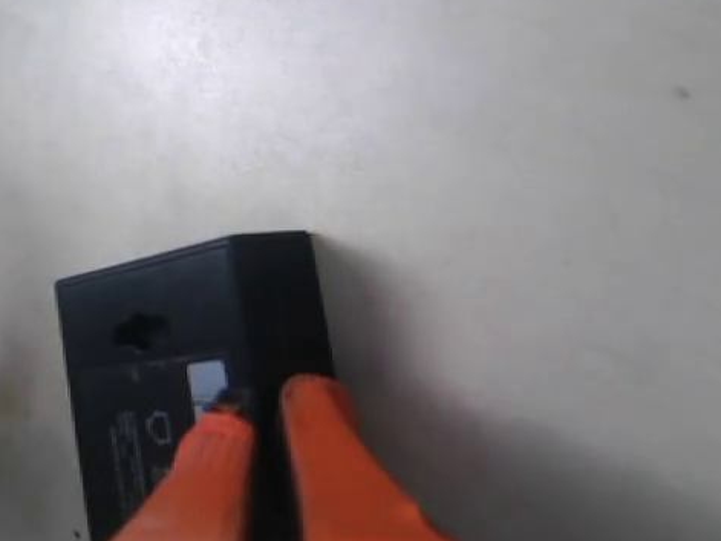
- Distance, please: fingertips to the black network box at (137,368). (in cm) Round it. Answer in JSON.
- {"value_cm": 3}
